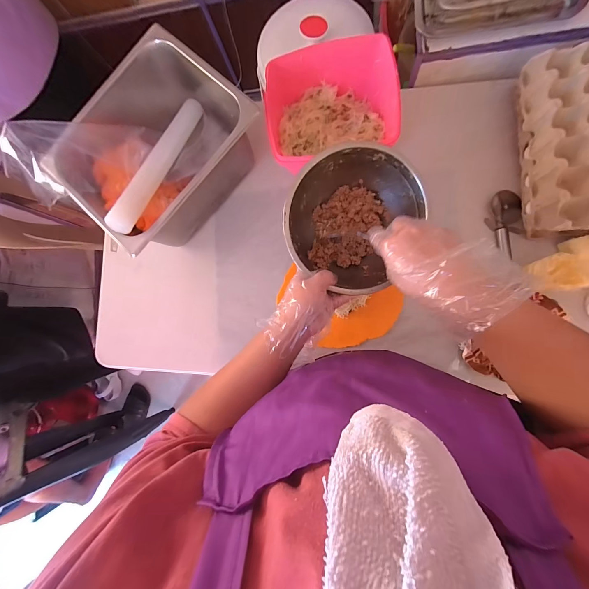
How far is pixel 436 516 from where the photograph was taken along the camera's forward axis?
101 millimetres

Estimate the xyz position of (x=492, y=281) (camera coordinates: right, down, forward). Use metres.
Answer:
(0.169, -0.011, 0.232)

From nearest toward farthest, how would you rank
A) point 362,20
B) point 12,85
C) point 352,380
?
point 352,380, point 362,20, point 12,85

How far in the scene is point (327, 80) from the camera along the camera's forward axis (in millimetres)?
508

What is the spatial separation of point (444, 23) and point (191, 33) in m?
0.99

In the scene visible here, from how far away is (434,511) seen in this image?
0.10 meters

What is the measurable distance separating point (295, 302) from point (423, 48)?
52.7 cm

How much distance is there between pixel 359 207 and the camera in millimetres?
422

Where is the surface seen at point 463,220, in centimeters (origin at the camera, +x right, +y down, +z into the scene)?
(31.5, -13.9, 50.5)

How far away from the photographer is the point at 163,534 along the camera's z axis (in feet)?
0.53

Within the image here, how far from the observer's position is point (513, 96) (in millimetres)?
490

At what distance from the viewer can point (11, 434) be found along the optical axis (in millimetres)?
631

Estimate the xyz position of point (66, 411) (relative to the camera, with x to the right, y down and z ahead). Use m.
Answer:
(-1.137, 0.582, 1.350)

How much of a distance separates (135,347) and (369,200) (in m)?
0.56

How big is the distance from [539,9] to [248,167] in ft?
1.86

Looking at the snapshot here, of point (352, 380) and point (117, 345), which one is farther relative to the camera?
point (117, 345)

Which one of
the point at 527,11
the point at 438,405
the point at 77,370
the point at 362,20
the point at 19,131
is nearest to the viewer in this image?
the point at 438,405

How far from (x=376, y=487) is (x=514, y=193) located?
0.58 m

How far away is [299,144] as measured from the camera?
0.51 meters

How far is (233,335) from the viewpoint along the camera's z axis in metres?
0.56

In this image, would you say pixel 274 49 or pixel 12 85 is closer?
pixel 274 49

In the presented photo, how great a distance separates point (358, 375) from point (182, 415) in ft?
0.72

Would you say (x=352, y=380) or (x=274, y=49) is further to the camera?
(x=274, y=49)
